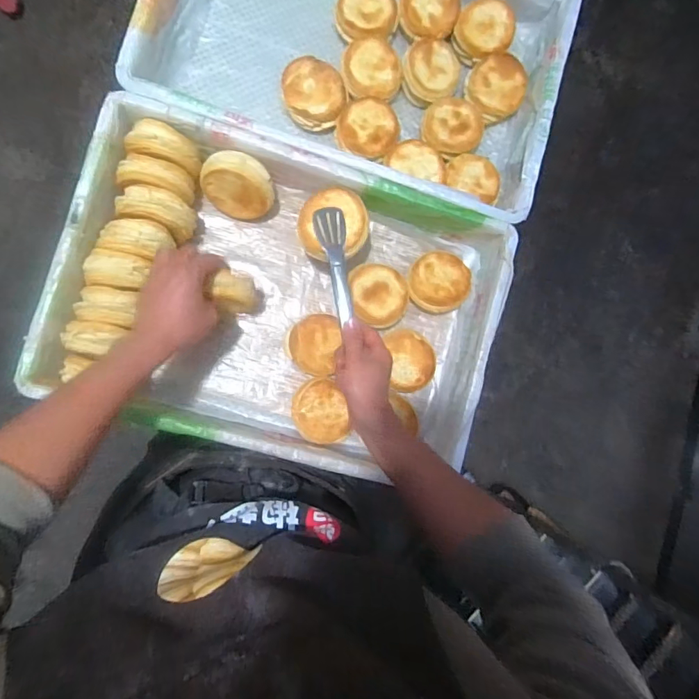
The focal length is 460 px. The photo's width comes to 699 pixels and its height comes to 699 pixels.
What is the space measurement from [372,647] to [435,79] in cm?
79.2

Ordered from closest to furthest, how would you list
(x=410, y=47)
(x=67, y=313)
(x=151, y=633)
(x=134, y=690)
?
(x=134, y=690) < (x=151, y=633) < (x=67, y=313) < (x=410, y=47)

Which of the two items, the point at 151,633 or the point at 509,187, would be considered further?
the point at 509,187

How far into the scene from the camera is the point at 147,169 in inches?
24.32

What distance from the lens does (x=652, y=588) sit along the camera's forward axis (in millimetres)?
1715

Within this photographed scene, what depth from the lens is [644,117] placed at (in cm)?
184.7

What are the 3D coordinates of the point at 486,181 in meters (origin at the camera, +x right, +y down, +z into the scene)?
(0.226, -0.278, 0.754)

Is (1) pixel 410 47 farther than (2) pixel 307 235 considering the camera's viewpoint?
Yes

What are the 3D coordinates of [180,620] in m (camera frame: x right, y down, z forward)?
(-0.110, 0.177, 0.298)

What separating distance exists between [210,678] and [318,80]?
758 mm

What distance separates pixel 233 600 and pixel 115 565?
0.369 feet

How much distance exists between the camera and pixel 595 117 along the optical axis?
1916mm

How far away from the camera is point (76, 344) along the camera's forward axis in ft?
1.959

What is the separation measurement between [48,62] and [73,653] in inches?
73.94

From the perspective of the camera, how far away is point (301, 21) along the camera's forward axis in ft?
2.547

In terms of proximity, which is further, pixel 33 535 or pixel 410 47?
pixel 410 47

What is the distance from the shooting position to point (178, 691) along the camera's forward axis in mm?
231

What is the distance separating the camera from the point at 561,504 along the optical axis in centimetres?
173.5

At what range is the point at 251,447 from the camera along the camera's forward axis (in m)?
0.604

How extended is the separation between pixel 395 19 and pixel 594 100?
158.7 centimetres

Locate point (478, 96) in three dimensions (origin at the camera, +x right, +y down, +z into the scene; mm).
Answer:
(215, -422, 763)

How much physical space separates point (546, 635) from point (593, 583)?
2.395 ft

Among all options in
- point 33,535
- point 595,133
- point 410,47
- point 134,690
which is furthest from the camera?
point 595,133
